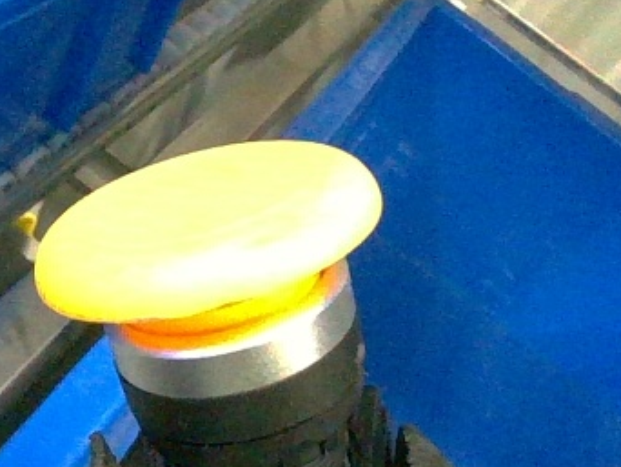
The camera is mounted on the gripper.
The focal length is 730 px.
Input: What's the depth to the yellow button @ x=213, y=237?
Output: 7.4 centimetres
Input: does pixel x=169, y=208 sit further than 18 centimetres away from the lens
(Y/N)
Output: N
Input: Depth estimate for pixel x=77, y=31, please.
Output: 39.6 centimetres
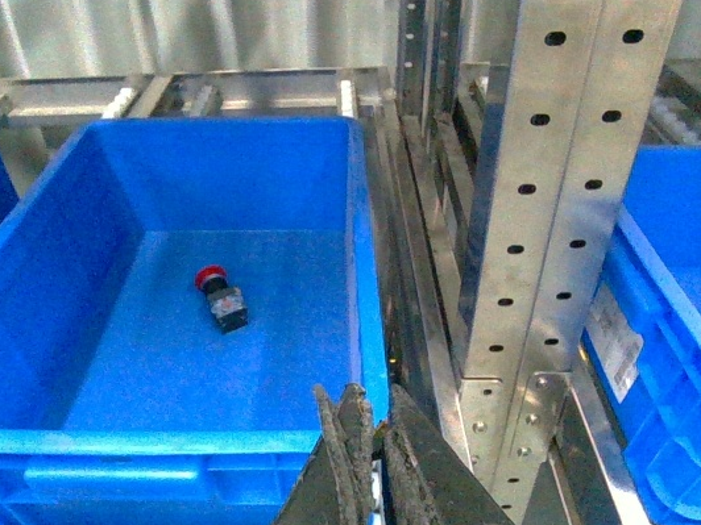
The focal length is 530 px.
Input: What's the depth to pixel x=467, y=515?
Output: 6.5 centimetres
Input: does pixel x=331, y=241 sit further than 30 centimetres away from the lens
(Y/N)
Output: Y
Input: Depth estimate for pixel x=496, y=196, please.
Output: 34.1 centimetres
